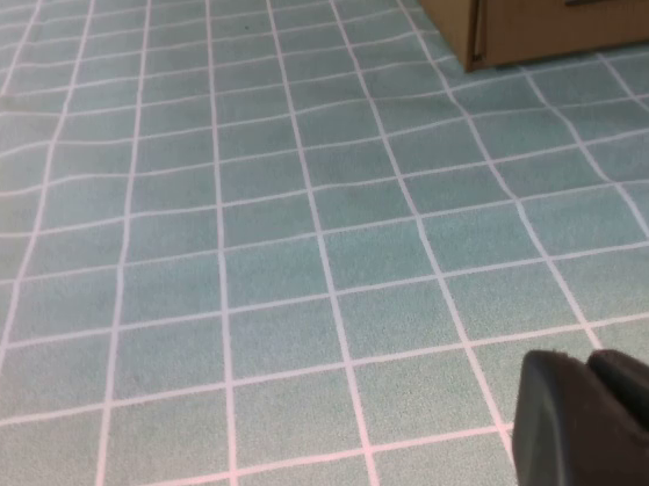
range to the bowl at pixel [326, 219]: no bowl visible
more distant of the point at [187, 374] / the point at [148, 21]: the point at [148, 21]
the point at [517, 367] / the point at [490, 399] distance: 0.020 meters
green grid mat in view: yep
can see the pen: nope
